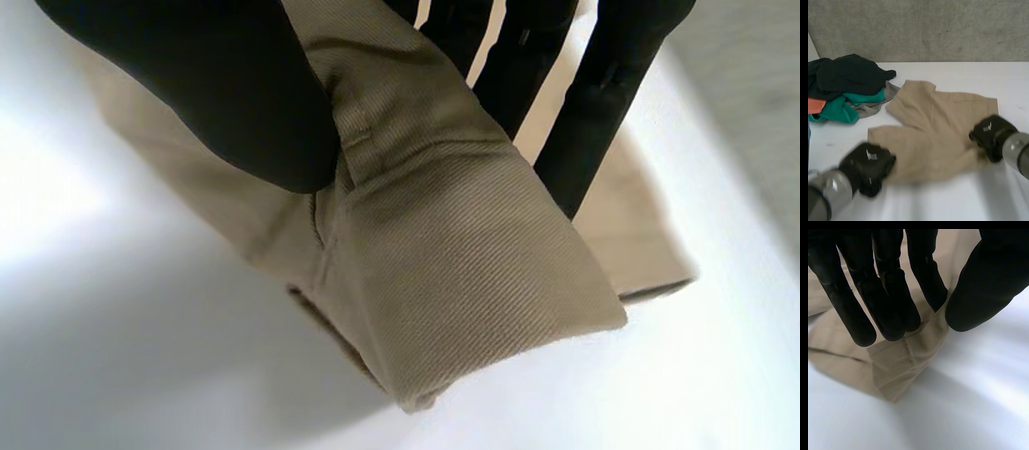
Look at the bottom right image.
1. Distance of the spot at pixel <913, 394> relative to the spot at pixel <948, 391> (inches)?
Straight-line distance, the spot at pixel <948, 391> to the spot at pixel <913, 394>: 1.5 in.
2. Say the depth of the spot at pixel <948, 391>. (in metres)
Looking through the camera, the spot at pixel <948, 391> is about 0.206 m away.
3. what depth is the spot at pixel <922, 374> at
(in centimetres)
The spot at pixel <922, 374> is at a depth of 22.4 cm.
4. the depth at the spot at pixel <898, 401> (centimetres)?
From the viewpoint of this photo, the spot at pixel <898, 401> is 21.3 cm away.
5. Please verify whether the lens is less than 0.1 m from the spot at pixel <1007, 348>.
no
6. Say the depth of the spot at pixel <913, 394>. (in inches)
The distance from the camera to the spot at pixel <913, 394> is 8.4 in.
